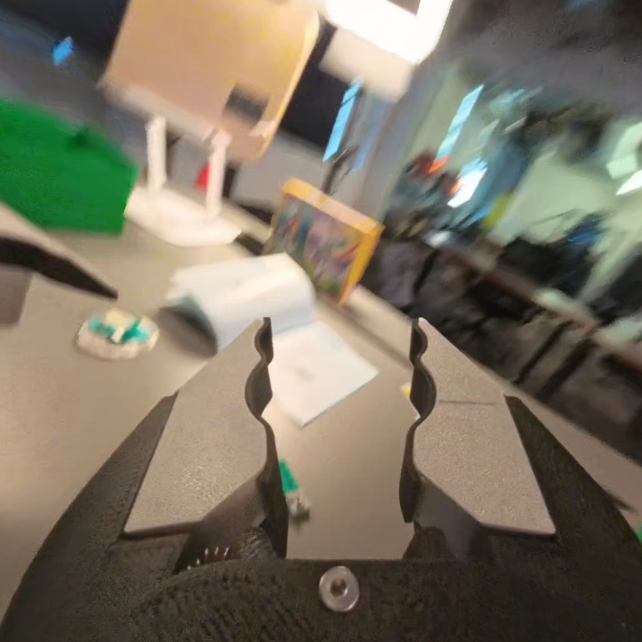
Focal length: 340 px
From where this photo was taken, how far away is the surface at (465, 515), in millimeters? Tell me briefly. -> The camera is separated from the surface at (465, 515) by 59mm.
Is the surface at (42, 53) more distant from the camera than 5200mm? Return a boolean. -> false
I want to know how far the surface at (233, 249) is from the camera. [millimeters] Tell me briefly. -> The surface at (233, 249) has a depth from the camera of 682mm.
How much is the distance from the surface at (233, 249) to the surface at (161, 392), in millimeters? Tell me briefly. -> Between the surface at (233, 249) and the surface at (161, 392), the distance is 421mm.
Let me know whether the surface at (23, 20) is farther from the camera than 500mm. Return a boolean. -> true
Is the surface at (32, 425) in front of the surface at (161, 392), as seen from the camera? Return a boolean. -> true
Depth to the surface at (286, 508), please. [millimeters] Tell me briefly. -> Relative to the camera, the surface at (286, 508) sits at a depth of 249mm.
